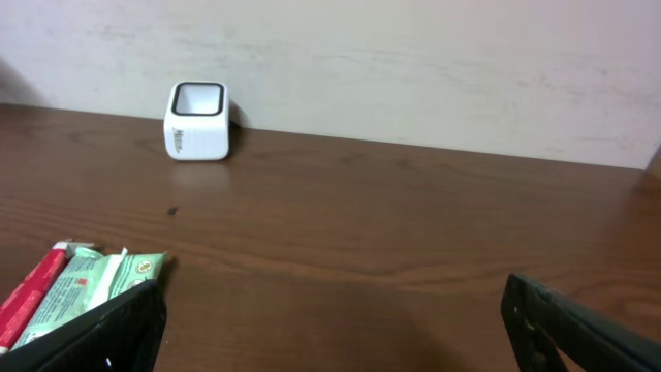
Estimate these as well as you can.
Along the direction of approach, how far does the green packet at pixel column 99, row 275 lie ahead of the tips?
14.1 cm
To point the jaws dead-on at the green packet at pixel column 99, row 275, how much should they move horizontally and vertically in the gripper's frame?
Left by 18.5 cm / down by 10.7 cm
